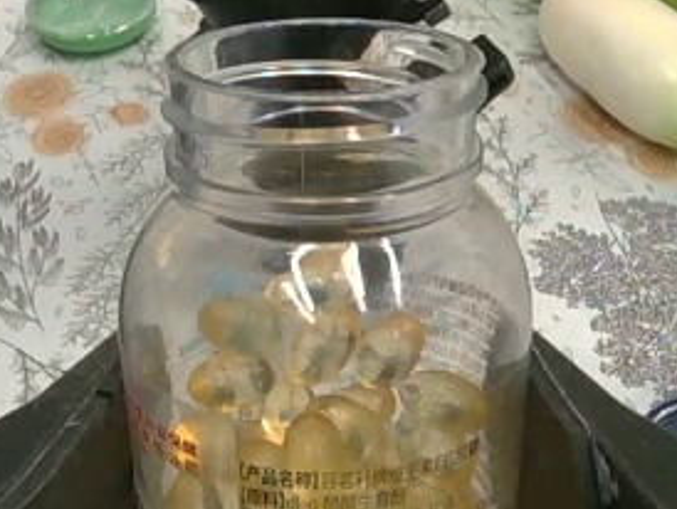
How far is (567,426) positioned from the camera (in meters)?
0.10

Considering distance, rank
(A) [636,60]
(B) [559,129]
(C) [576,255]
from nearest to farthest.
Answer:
1. (C) [576,255]
2. (A) [636,60]
3. (B) [559,129]

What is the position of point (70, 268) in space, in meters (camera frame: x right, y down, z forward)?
(-0.122, 0.006, 0.443)

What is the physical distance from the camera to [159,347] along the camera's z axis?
0.11 metres

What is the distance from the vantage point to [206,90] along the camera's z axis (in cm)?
9.2

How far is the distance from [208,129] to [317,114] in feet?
0.03

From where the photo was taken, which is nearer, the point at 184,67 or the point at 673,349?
the point at 184,67

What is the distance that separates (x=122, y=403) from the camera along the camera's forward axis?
118 millimetres

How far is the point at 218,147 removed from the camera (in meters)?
0.09

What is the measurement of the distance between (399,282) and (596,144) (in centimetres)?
42.1

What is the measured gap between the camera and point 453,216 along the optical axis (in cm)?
10.4

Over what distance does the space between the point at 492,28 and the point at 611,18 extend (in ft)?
0.30

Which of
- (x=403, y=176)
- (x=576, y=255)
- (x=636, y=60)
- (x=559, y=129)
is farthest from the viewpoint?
(x=559, y=129)

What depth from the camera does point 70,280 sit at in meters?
0.44

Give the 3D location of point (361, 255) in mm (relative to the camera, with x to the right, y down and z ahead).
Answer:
(2, 0, 100)

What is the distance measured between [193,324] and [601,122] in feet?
1.45

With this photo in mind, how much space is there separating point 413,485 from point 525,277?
0.03 m

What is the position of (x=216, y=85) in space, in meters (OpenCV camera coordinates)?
(-0.012, -0.016, 0.094)

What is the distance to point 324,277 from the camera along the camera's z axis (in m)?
0.10

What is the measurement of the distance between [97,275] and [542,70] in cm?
27.0

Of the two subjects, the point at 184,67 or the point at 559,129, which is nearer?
the point at 184,67

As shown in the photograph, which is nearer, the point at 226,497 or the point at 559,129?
the point at 226,497

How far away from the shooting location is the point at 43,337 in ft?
1.37
